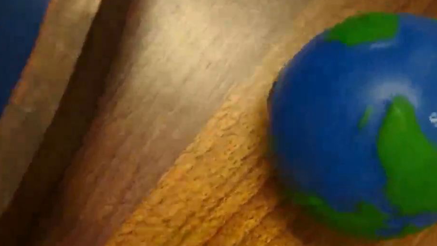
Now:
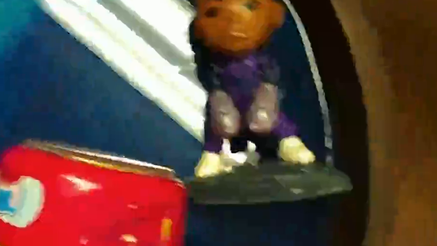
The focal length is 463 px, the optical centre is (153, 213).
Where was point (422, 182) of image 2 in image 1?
out of view
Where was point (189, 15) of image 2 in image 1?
out of view
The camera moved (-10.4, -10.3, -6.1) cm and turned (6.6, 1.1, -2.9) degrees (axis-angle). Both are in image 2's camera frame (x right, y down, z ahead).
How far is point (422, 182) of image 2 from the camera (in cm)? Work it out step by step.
Match in image 1: out of view, so can't triangulate
Estimated depth ≈ 23.0 cm
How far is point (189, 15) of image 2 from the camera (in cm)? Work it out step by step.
Match in image 1: out of view, so can't triangulate
Estimated depth ≈ 22.6 cm
